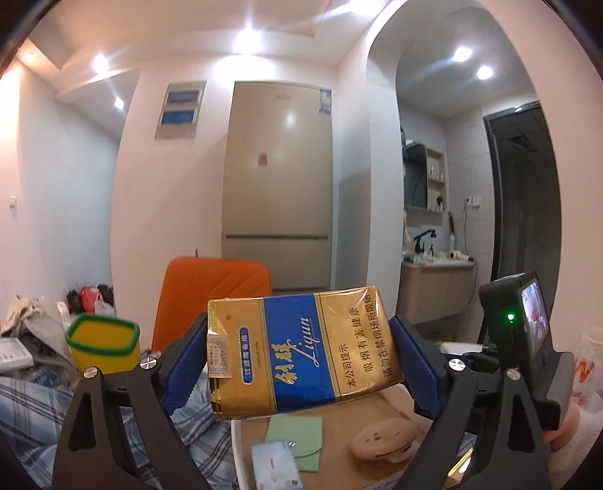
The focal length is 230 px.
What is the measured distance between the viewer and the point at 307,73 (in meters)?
1.490

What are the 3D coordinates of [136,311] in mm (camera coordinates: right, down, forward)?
(-1221, 445, 1364)

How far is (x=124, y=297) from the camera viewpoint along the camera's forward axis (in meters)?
1.330

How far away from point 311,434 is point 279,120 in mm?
1170

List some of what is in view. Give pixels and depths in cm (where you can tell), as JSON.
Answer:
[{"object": "box", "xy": [241, 444]}, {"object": "pale green envelope", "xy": [297, 441], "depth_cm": 21.4}, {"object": "gold-and-blue soft pack", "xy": [301, 348], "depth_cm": 9.2}, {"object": "light blue tissue pack", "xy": [277, 467]}]

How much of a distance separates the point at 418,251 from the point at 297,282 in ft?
4.027

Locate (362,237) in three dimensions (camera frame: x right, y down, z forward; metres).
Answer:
(0.364, -0.085, 1.333)

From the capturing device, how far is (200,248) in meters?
1.449

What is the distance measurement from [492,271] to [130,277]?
284.4 cm

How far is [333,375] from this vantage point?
8.7 centimetres

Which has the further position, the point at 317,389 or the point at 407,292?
the point at 407,292

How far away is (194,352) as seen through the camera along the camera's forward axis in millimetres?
86

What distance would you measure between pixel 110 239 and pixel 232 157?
1.167 metres

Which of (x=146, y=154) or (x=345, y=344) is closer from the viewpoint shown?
(x=345, y=344)

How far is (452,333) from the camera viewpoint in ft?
5.800

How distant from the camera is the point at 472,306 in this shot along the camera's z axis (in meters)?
1.581

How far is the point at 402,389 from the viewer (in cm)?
27.7
